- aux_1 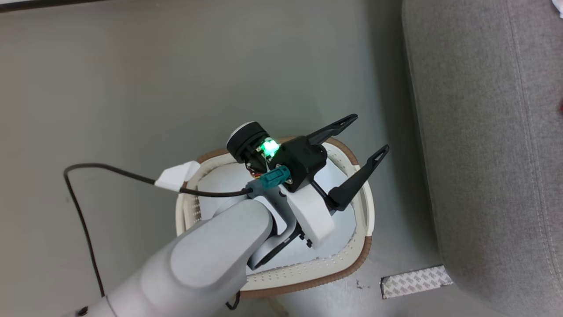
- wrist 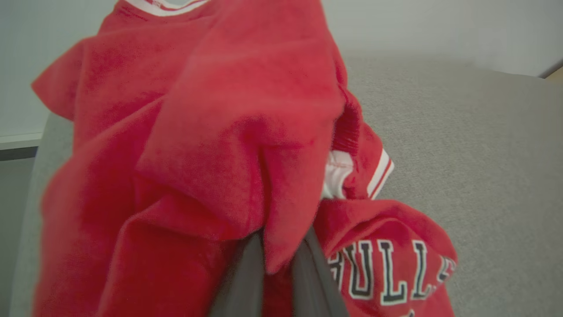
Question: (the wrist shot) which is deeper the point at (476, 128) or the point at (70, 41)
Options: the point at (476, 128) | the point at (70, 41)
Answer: the point at (70, 41)

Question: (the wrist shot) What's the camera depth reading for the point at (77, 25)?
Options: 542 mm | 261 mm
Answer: 261 mm

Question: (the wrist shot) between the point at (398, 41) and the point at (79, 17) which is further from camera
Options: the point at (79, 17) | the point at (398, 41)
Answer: the point at (398, 41)

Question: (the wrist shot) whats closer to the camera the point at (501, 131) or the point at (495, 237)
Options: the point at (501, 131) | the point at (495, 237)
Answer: the point at (495, 237)

